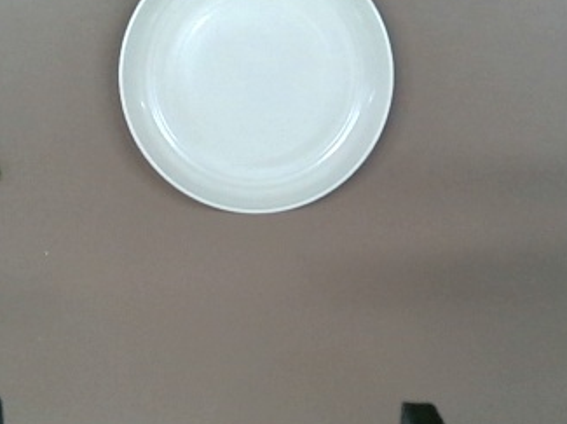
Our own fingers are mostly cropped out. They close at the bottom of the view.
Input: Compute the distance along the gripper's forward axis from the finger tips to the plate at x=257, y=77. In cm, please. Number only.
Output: 35.6
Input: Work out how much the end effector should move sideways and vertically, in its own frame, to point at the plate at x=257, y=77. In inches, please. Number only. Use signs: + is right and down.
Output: (0.7, -3.5)
